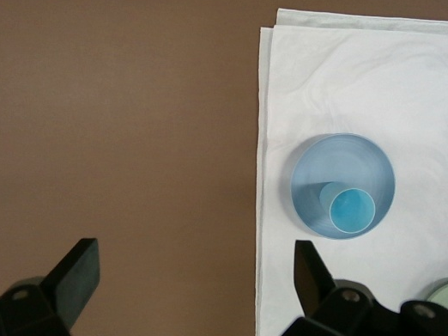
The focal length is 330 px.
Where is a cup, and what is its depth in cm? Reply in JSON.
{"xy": [348, 206], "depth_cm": 59.0}
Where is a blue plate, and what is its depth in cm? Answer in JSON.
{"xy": [348, 159], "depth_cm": 62.4}
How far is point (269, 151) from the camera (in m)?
0.622
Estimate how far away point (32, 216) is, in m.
0.615
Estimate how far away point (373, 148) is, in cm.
62.1
